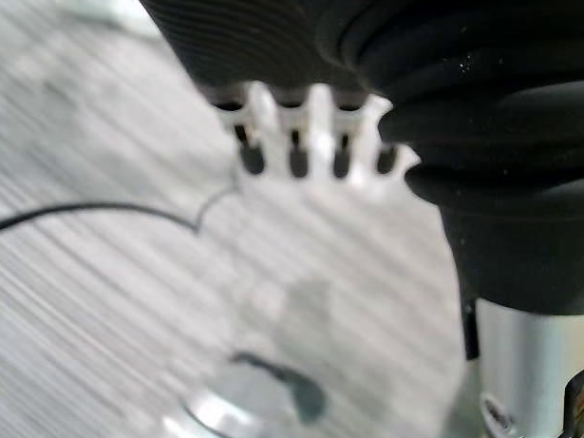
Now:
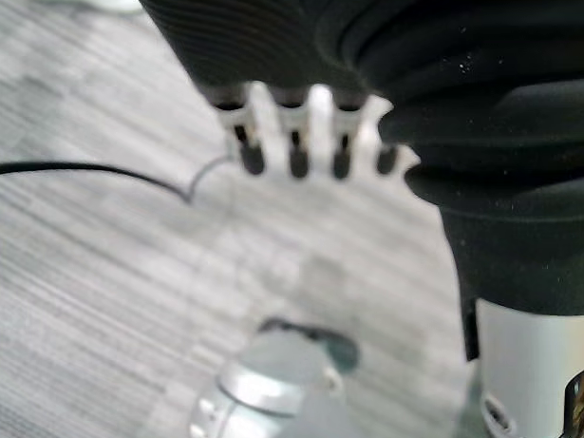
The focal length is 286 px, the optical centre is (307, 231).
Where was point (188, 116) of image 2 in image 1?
[196, 143]
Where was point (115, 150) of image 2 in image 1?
[120, 166]
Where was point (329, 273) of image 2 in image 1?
[308, 313]
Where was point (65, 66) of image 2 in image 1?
[86, 80]
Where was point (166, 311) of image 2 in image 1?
[140, 331]
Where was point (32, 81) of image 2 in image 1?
[52, 89]
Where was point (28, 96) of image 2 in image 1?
[45, 103]
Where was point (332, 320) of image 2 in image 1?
[304, 361]
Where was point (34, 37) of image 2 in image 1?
[62, 49]
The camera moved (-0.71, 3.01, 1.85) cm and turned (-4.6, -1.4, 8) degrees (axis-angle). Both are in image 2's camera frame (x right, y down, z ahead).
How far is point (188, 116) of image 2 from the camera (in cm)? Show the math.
Match in image 1: (196, 143)
Lens distortion: small
Corrected for the turn = (196, 143) rotated by (4.6, 1.4, -8) degrees = (188, 135)
Parallax in y = 135 - 116 = 19 px
Pixels from centre = 135 - 231 = -96 px
Depth = (focal length * move down - pixels from centre * move ahead) / parallax = (286 * 3.01 - (-96) * 1.85) / 19 = (860.86 - (-177.6)) / 19 = 1038.46 / 19 = 54.7 cm
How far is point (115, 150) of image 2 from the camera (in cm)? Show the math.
Match in image 1: (120, 166)
Lens distortion: small
Corrected for the turn = (120, 166) rotated by (4.6, 1.4, -8) degrees = (118, 169)
Parallax in y = 169 - 150 = 19 px
Pixels from centre = 169 - 231 = -62 px
Depth = (focal length * move down - pixels from centre * move ahead) / parallax = (286 * 3.01 - (-62) * 1.85) / 19 = (860.86 - (-114.7)) / 19 = 975.56 / 19 = 51.3 cm
